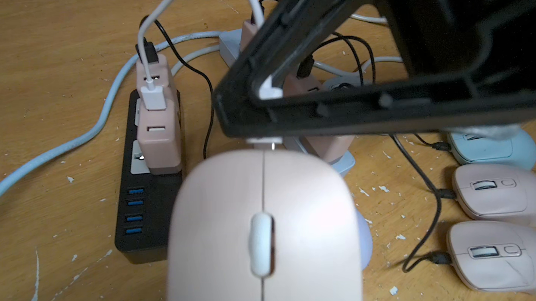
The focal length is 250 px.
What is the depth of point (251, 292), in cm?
6.4
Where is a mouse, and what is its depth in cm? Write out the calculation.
Position in the image: (507, 258)
Edges: (503, 291), (508, 222)
Size in the image = sqrt((508 - 503)^2 + (291 - 222)^2) = 69 px
Real size: about 5.8 cm
Depth = focal length * real size / size in the image = 250 * 5.8 / 69 = 21.0 cm
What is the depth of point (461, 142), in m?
0.294
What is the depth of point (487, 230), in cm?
23.0
